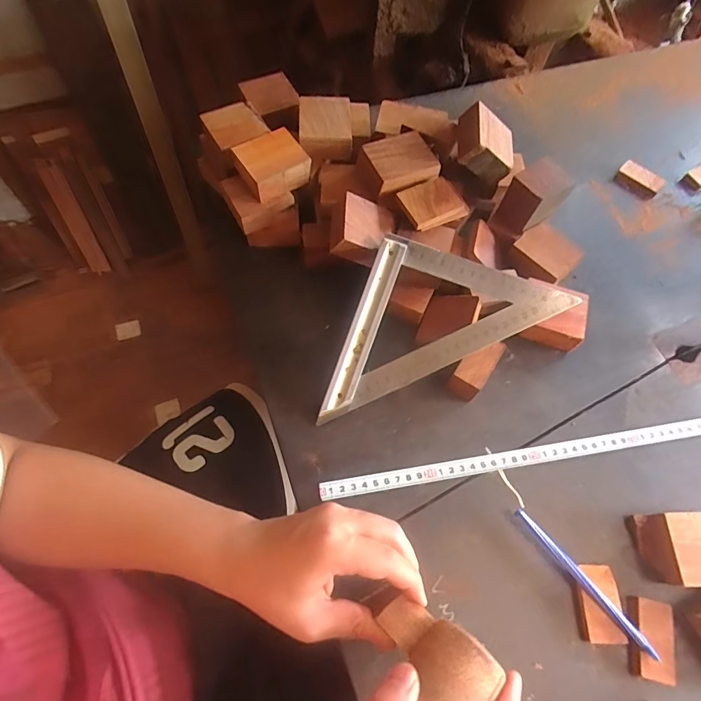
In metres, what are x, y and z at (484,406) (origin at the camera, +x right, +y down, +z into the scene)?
(0.130, 0.054, 0.419)

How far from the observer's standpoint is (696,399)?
43.3 centimetres

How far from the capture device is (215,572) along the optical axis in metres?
0.299

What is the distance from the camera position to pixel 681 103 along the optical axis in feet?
2.094

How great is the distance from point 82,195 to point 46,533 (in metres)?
1.287

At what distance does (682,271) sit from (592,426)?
237 millimetres

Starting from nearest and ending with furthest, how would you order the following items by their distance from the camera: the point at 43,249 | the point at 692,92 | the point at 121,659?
the point at 121,659 → the point at 692,92 → the point at 43,249

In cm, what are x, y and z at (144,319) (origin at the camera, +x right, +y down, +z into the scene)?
(-66.7, -10.0, 140.2)

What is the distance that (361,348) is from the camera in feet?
1.315

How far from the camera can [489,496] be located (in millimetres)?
386

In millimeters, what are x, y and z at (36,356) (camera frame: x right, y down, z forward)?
(-979, 17, 1352)

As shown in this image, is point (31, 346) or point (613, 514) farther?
point (31, 346)

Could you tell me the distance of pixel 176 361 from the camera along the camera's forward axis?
1375 millimetres

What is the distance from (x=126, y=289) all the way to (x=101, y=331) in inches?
6.19

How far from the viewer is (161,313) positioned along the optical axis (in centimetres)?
141.7

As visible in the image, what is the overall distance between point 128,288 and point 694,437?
4.844ft

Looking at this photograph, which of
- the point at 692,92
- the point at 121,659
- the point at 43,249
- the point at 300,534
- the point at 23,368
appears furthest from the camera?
the point at 43,249

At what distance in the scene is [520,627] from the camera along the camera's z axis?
34.1 cm

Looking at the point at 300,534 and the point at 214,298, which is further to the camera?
the point at 214,298

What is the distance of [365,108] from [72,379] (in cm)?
121.9

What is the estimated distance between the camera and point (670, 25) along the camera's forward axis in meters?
1.366

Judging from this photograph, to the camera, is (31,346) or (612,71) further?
(31,346)

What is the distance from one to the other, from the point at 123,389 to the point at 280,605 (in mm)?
1217
